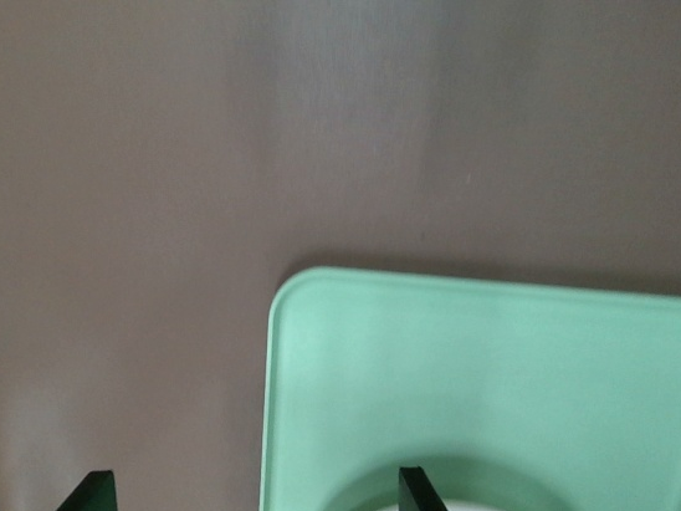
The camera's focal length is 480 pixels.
Distance between end-effector fingertips and the light-green tray at (533,398)? Spell it out. Answer: twenty centimetres
